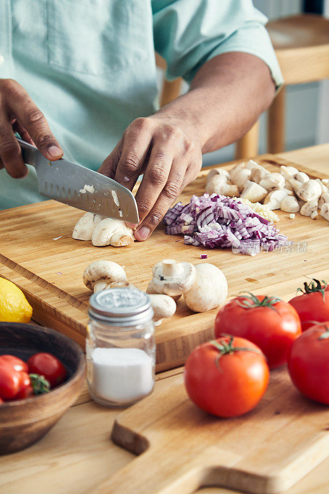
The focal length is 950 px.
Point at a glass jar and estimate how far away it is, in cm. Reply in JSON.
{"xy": [120, 346], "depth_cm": 87.5}
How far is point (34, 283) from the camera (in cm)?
110.0
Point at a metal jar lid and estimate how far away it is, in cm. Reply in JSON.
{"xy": [121, 307], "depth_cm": 85.2}
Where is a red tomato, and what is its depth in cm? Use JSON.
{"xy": [261, 324], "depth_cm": 87.7}
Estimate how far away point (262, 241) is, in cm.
121.4
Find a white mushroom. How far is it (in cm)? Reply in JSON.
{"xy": [207, 289], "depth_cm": 98.8}
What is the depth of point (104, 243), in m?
1.205
